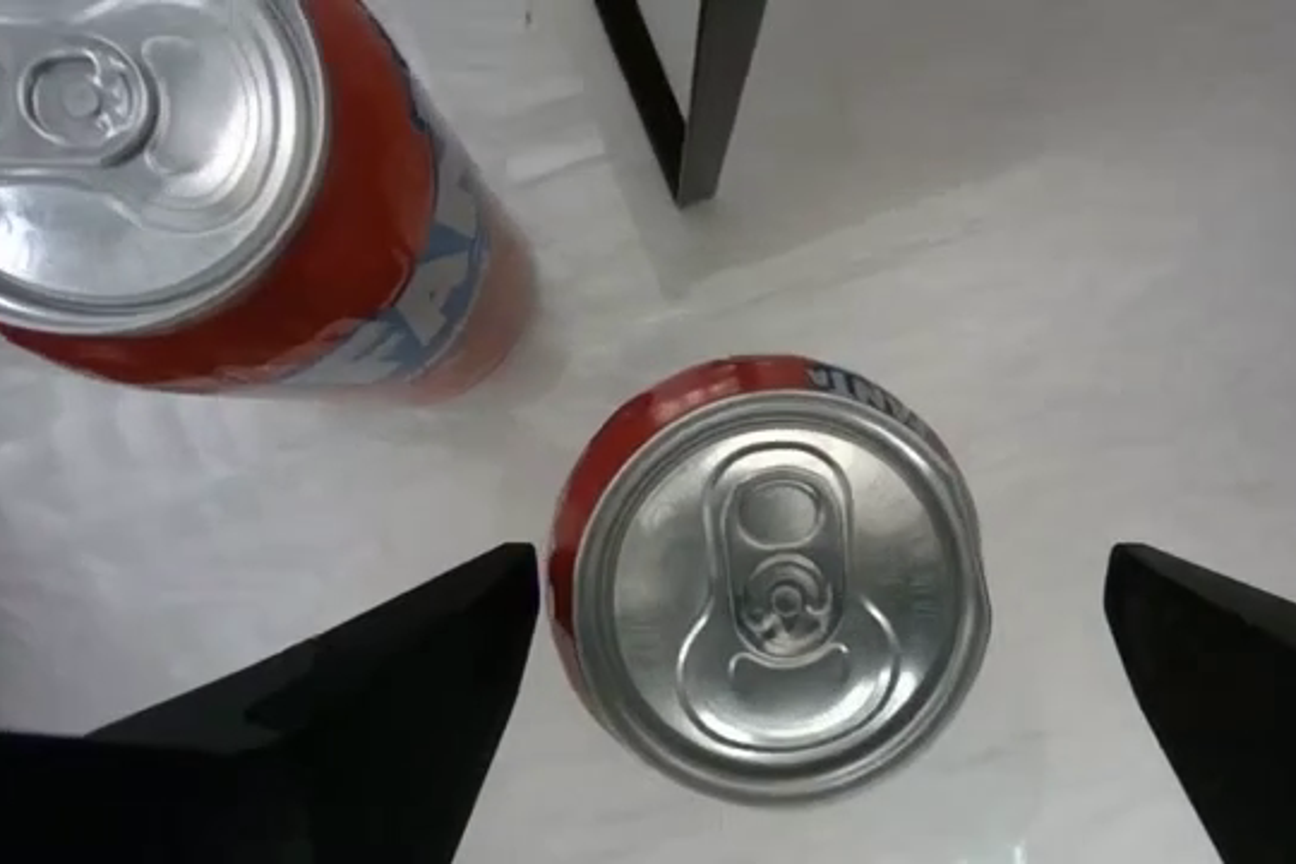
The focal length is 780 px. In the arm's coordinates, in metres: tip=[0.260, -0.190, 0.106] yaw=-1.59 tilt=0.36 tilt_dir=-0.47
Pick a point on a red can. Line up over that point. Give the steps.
Red can: at (778, 577)
Spot straight below the gripper: (815, 575)
Error right in the picture ≈ -0.006 m
Error up in the picture ≈ 0.001 m
Picture right, in the arm's axes = (cos(yaw), sin(yaw)) = (cos(-1.59), sin(-1.59)) = (-0.019, -1.000)
Picture up, in the arm's axes = (-sin(yaw), cos(yaw)) = (1.000, -0.019)
Move = error right × picture right + error up × picture up = -0.006 × (-0.019, -1.000) + 0.001 × (1.000, -0.019) = (0.001, 0.006) m
Goal = tip + move = (0.260, -0.190) + (0.001, 0.006) = (0.261, -0.184) m
Distance to move = √(0.001² + 0.006²) = 0.006 m
Lined up before the move (within 0.02 m)? 0.006 < 0.02, so yes
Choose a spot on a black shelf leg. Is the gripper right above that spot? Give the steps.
Black shelf leg: at (702, 104)
Spot straight below the gripper: (815, 575)
Error right in the picture ≈ -0.012 m
Error up in the picture ≈ 0.082 m
Picture right, in the arm's axes = (cos(yaw), sin(yaw)) = (cos(-1.59), sin(-1.59)) = (-0.019, -1.000)
Picture up, in the arm's axes = (-sin(yaw), cos(yaw)) = (1.000, -0.019)
Move = error right × picture right + error up × picture up = -0.012 × (-0.019, -1.000) + 0.082 × (1.000, -0.019) = (0.082, 0.010) m
Goal = tip + move = (0.260, -0.190) + (0.082, 0.010) = (0.342, -0.180) m
Distance to move = √(0.082² + 0.010²) = 0.083 m
Lined up (within 0.02 m)? 0.083 ≥ 0.02, so no
